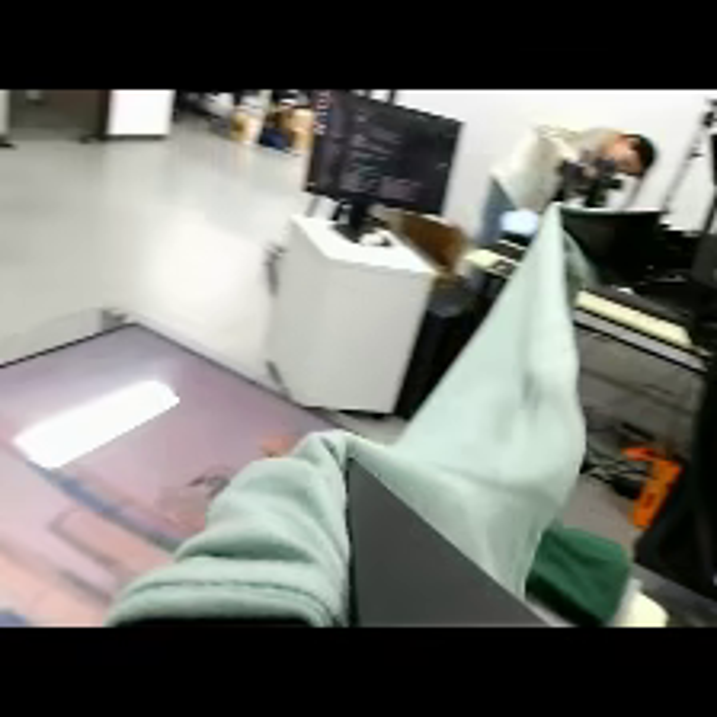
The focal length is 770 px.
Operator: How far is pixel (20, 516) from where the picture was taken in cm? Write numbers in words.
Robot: Ninety-four centimetres.
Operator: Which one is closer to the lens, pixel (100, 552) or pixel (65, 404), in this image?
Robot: Pixel (100, 552).
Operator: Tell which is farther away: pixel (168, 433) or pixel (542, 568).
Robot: Pixel (168, 433).
